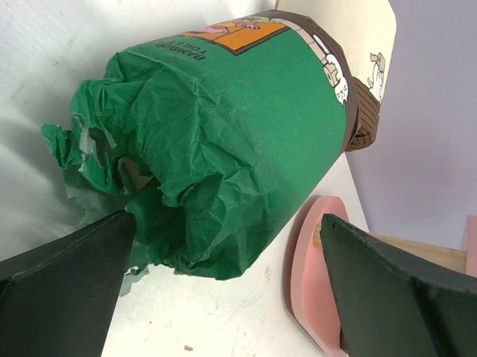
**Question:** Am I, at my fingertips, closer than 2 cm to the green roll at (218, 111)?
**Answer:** No.

